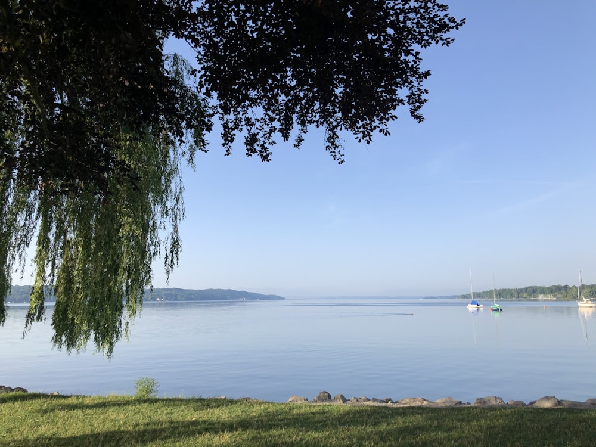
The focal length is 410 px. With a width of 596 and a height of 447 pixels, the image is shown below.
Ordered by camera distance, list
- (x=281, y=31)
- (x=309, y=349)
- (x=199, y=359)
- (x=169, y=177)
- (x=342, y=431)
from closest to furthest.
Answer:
(x=281, y=31) < (x=342, y=431) < (x=169, y=177) < (x=199, y=359) < (x=309, y=349)

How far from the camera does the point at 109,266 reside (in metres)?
10.6

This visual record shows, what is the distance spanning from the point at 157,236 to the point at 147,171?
180cm

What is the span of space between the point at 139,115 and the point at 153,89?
17.4 inches

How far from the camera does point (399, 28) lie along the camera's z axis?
554 centimetres

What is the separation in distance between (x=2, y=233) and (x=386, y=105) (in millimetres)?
9514

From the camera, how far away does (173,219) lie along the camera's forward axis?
38.5ft

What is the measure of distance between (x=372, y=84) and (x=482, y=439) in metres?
6.00

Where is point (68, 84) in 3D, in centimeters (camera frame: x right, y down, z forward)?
(-336, -204, 602)

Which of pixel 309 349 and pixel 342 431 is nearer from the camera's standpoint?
pixel 342 431

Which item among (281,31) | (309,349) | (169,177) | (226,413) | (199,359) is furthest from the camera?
(309,349)

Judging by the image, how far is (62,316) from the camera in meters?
10.6

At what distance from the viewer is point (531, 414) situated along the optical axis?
8.77 meters

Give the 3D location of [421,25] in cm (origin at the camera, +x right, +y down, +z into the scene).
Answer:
(165, -265, 552)

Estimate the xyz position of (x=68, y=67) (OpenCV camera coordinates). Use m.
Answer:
(-3.31, -2.25, 5.93)

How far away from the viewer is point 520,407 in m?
9.98

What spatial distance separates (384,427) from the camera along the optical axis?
786cm

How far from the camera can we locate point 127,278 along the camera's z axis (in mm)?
10828

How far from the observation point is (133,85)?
19.2 feet

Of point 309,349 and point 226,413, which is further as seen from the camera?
point 309,349

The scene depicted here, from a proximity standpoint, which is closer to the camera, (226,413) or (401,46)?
(401,46)

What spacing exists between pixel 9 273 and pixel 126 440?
6049 mm

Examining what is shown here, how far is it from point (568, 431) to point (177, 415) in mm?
7601
